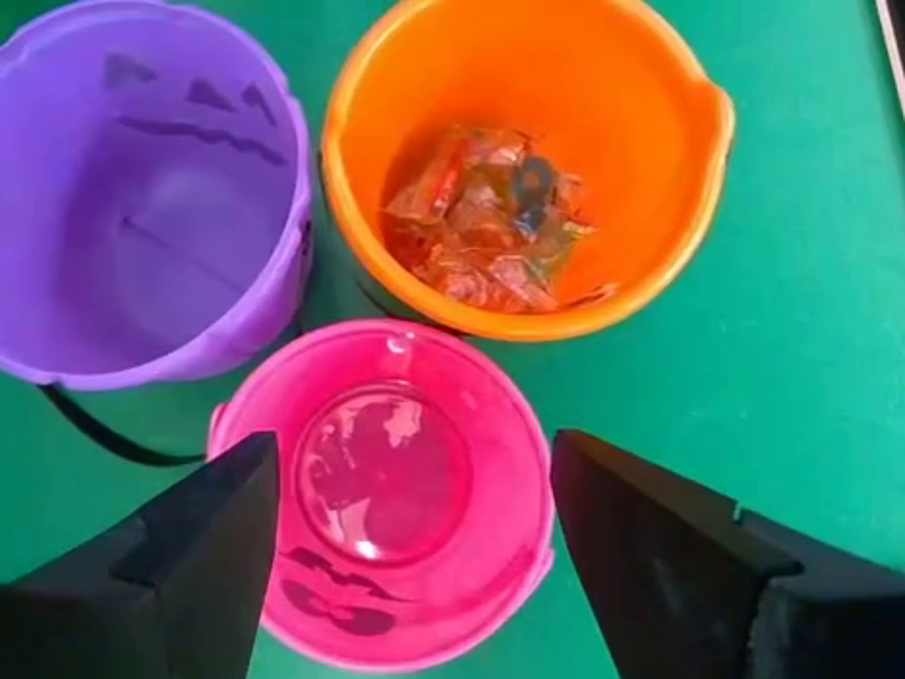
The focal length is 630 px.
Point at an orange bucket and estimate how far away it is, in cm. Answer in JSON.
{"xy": [573, 70], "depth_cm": 30.6}
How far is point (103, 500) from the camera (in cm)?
38.2
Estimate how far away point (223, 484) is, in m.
0.083
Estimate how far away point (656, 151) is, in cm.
29.0
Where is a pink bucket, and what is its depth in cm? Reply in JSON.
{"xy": [414, 560], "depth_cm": 36.8}
